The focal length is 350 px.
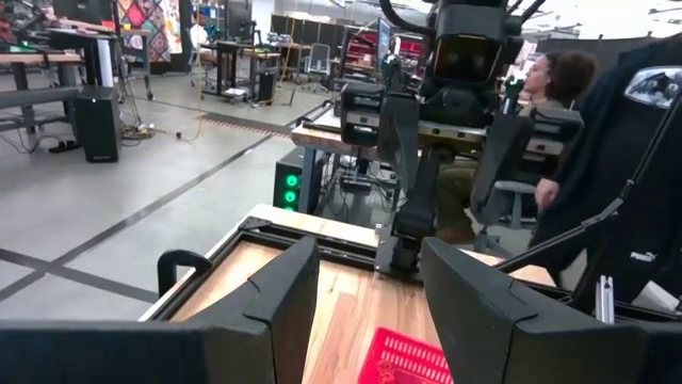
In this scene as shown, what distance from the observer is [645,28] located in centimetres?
339.6

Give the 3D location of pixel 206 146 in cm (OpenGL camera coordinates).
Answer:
(-161.5, 56.8, -405.7)

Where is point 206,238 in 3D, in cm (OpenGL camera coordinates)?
(-92.8, -29.4, -233.0)

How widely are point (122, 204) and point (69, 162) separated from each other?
104.9 cm

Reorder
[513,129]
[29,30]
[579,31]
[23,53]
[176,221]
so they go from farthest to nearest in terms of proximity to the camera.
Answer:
[579,31] > [29,30] > [23,53] > [176,221] > [513,129]

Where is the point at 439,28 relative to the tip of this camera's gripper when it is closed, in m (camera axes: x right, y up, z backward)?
(0.061, 0.142, -0.144)

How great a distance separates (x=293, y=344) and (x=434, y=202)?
2.080ft

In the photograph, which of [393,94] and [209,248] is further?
[209,248]

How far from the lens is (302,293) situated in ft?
0.256

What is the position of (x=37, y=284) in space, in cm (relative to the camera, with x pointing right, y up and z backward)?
(-155.4, -45.4, -173.6)

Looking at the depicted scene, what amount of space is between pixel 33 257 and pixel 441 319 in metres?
2.548

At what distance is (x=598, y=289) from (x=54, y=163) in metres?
3.925

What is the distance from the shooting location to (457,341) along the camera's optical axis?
8.2 centimetres

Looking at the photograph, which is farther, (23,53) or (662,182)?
(23,53)

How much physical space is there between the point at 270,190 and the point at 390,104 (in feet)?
9.880

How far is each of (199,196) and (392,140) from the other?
9.467 feet

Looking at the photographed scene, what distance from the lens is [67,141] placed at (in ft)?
10.943

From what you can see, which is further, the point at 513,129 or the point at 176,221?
the point at 176,221

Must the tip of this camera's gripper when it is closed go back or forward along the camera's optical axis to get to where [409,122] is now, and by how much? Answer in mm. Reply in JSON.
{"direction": "forward", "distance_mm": 154}

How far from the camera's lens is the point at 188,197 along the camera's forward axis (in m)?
2.836

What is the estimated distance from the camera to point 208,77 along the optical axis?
6.347 metres

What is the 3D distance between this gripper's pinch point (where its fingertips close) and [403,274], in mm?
652

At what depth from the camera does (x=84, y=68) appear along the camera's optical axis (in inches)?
137.99

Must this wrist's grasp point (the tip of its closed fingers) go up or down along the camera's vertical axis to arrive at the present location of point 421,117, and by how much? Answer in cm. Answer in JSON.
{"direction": "up", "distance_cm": 8.3}

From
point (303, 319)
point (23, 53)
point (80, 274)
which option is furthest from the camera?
point (23, 53)

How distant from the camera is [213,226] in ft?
8.167

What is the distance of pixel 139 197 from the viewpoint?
2.720 meters
